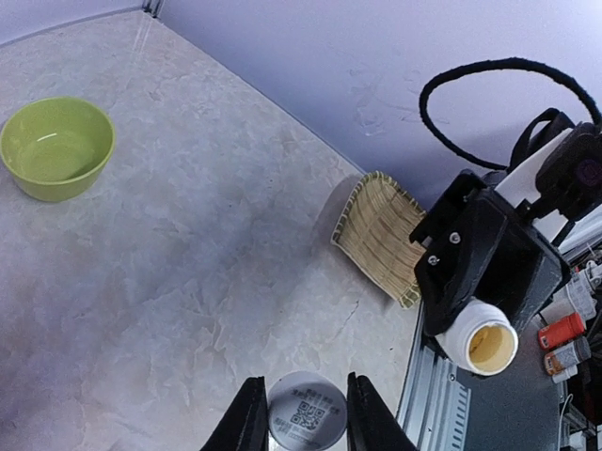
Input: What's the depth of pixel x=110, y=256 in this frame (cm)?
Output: 26cm
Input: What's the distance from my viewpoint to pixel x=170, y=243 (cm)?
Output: 30cm
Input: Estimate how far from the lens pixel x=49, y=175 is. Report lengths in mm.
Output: 250mm
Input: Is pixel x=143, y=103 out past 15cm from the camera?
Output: yes
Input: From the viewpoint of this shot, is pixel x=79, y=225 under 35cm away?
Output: yes
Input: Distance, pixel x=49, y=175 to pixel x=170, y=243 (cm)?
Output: 14cm
